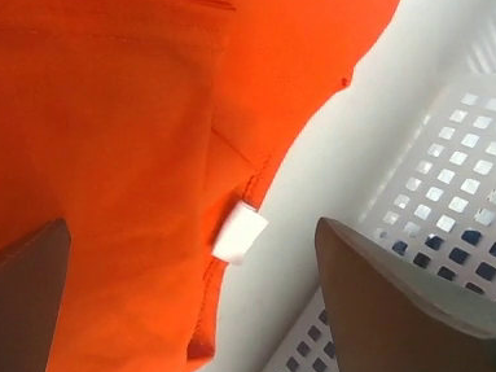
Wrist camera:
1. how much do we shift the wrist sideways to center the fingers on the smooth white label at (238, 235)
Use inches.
right by 0.9
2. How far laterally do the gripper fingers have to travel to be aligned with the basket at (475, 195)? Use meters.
right by 0.134
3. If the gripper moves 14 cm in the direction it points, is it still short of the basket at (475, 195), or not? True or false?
False.
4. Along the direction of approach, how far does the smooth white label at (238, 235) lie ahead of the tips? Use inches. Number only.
1.6
